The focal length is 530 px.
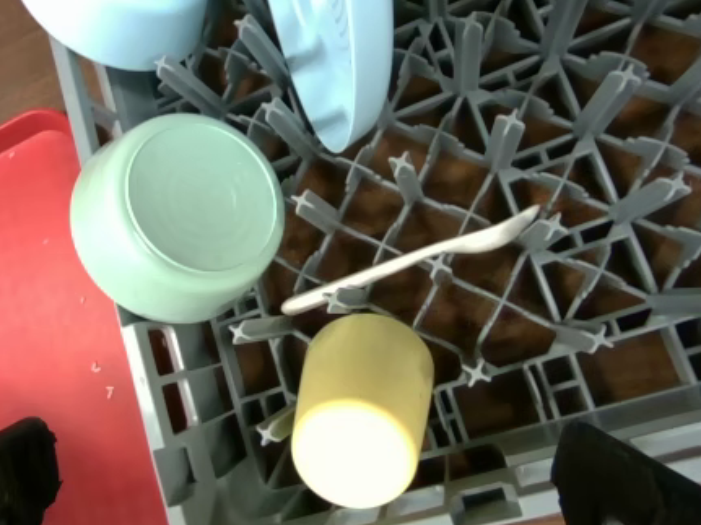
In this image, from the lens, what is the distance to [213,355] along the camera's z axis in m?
0.352

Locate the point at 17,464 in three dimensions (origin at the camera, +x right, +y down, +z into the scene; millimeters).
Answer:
(-53, 32, 79)

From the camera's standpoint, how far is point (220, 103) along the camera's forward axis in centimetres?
35.6

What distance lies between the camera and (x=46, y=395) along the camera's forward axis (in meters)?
0.388

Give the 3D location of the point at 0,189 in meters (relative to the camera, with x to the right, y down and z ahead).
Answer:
(-0.291, -0.061, 0.411)

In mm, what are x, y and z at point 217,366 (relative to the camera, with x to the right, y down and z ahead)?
(-89, 69, 345)

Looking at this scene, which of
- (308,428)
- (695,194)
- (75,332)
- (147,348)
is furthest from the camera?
(75,332)

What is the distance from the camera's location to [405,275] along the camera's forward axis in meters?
0.345

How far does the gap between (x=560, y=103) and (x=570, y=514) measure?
0.287 meters

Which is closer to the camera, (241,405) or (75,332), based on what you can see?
(241,405)

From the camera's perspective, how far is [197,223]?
0.262 meters

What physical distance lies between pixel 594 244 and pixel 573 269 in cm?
1.8

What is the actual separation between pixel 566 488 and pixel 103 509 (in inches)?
14.94

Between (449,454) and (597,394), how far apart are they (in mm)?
92

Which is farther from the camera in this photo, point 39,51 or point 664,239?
point 39,51

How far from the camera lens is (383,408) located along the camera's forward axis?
0.771 ft

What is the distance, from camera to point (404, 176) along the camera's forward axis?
10.55 inches

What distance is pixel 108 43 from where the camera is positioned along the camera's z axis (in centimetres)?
29.2

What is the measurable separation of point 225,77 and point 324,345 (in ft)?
0.699

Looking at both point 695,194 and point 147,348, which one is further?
point 695,194

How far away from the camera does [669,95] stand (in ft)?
1.010

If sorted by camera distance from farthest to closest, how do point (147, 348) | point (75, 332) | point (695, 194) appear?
point (75, 332), point (695, 194), point (147, 348)

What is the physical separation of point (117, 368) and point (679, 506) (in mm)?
377
